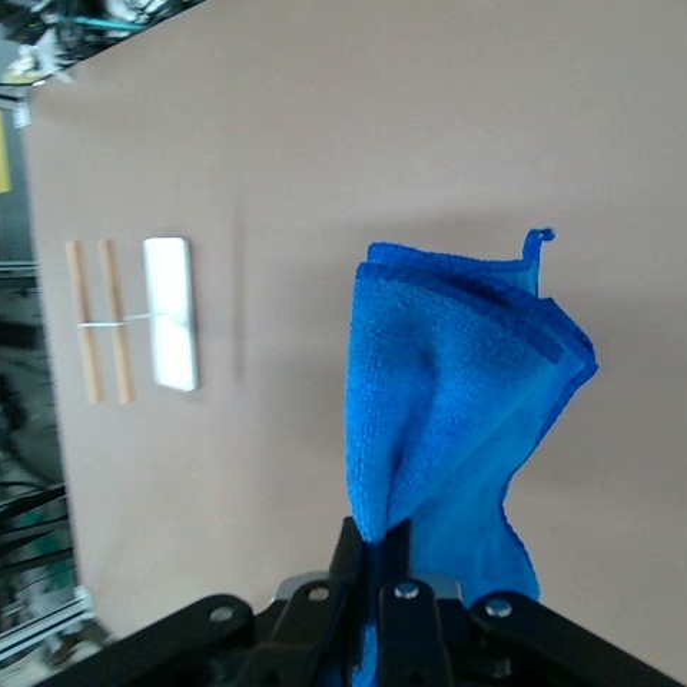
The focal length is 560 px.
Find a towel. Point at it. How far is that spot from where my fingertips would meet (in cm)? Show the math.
Where the fingertips would meet: pixel (376, 547), depth ~ 16.4 cm
Towel: pixel (468, 364), depth ~ 14.4 cm
Forward = object depth - fingertip depth = 14.4 - 16.4 = -2.0 cm
Right of the fingertips ~ 2.5 cm
Down from the fingertips ~ -5.5 cm
Distance = sqrt(forward**2 + right**2 + down**2) = sqrt((-2.0)**2 + 2.5**2 + (-5.5)**2) = 6.4 cm
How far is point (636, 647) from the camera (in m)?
0.486
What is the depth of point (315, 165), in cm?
64.9
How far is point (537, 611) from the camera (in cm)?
10.8
